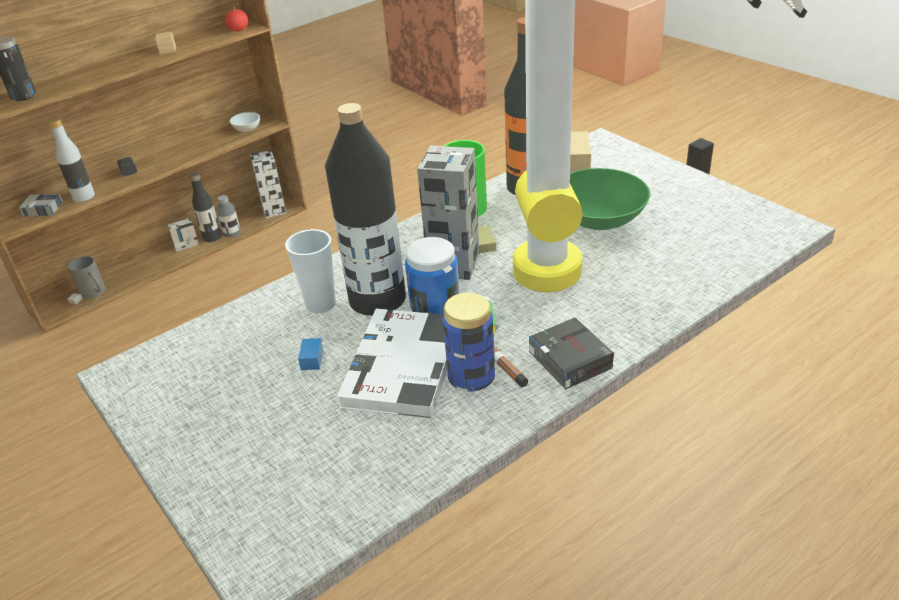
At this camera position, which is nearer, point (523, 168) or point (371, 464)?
point (371, 464)

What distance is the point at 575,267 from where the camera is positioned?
1.240 metres

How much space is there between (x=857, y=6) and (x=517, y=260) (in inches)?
100.15

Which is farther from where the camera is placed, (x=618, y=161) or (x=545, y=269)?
(x=618, y=161)

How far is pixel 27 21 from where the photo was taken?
2.111 metres

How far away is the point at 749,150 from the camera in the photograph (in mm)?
2910

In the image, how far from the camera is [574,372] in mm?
1073

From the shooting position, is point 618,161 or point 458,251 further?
point 618,161

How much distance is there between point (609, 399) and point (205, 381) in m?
1.131

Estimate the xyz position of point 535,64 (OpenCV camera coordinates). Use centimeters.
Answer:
(11.0, -29.9, 105.7)

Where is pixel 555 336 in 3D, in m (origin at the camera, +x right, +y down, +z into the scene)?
(0.144, 0.050, 1.123)

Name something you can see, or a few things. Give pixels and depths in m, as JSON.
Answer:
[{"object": "bowl", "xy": [608, 197], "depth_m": 1.430}]

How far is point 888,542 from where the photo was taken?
5.394 ft

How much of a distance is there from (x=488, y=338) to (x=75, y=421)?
1.431 metres

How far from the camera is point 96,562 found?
1.726m

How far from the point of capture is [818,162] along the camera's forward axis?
2816mm

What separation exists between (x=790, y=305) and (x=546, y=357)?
4.533ft

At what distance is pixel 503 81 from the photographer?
3504 mm
